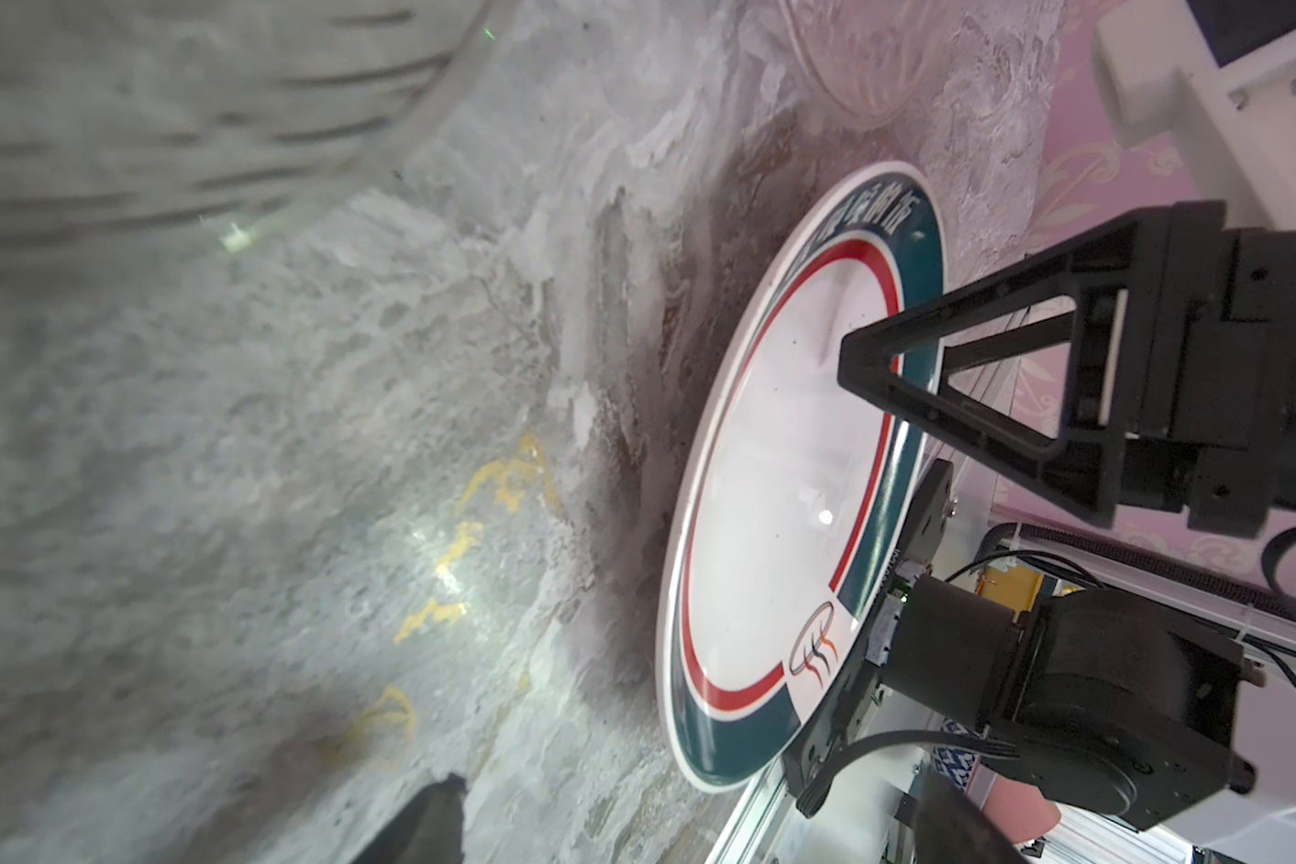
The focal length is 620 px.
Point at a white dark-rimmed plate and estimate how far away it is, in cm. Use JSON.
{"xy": [803, 461], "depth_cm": 20.8}
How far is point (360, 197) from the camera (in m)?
0.077
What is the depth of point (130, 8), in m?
0.057
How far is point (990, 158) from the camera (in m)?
0.299
